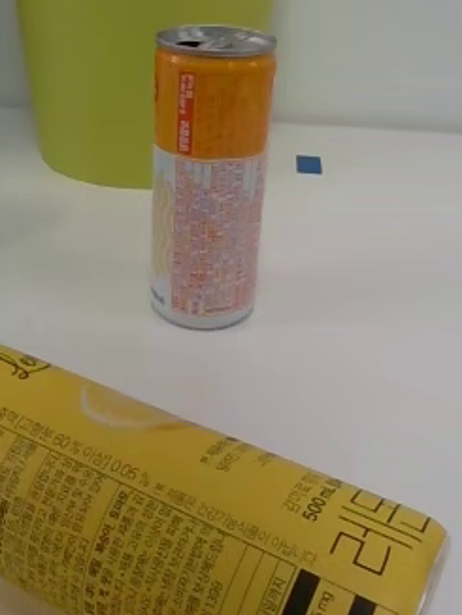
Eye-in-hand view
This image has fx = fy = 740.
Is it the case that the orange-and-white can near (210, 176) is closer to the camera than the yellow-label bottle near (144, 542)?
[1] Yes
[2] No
2
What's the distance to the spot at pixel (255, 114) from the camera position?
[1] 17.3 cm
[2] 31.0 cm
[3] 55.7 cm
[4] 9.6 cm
2
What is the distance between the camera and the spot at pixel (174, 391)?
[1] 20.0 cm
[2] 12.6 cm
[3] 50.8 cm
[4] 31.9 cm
4
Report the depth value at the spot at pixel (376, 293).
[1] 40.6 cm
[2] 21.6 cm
1
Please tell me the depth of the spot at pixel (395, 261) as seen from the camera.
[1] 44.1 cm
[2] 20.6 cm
1
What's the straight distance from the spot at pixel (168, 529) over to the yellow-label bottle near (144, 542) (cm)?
0.7 cm
